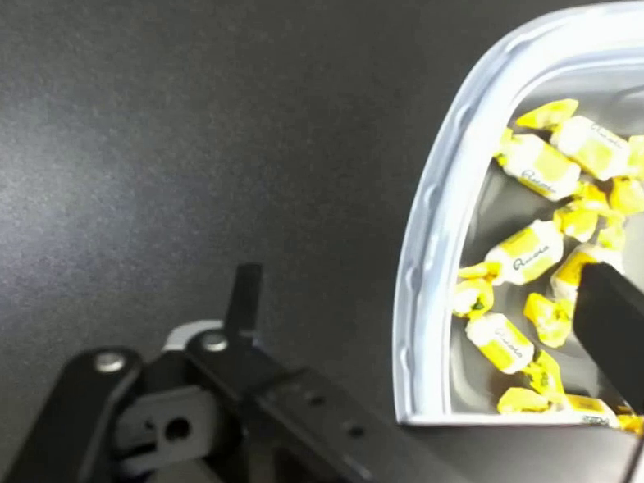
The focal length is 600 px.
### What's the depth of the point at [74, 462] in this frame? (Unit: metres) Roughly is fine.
approximately 0.08 metres

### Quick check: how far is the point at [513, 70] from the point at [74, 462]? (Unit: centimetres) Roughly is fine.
approximately 16 centimetres

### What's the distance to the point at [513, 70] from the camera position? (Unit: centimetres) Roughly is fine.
approximately 19 centimetres

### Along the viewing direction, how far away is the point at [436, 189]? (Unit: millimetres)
approximately 193 millimetres

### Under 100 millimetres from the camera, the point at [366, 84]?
no

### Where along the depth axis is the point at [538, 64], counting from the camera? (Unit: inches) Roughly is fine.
approximately 7 inches

